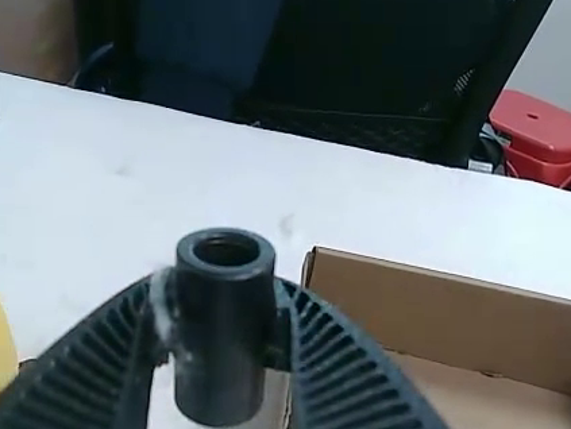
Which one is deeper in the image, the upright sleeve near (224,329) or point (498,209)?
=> point (498,209)
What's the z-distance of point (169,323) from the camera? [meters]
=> 0.116 meters
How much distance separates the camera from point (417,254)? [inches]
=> 14.8 inches
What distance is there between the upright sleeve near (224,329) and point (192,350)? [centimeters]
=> 0.9 centimeters
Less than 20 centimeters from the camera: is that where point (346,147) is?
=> no
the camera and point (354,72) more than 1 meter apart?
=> no
